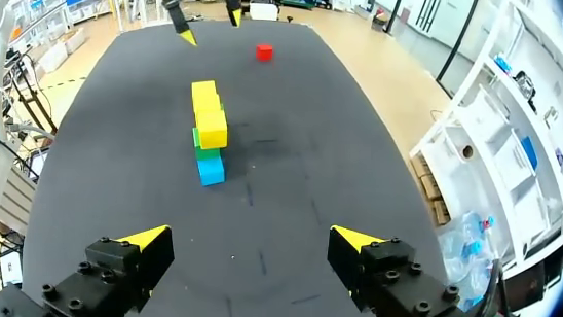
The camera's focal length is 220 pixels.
Query: To make 'the yellow cube near (212, 121) is ___ the camera than the red cube near (264, 49)' false, which would you put in the blank, farther from or closer to?
Result: farther from
Query: If this were one lens of a stereo pair, which would show the smaller disparity between left and right images: the yellow cube near (212, 121) or the red cube near (264, 49)?
Result: the red cube
Query: If the robot collected items in top-down order as shown in the photo, which of the yellow cube near (212, 121) or the red cube near (264, 49) would be collected later?
Result: the yellow cube
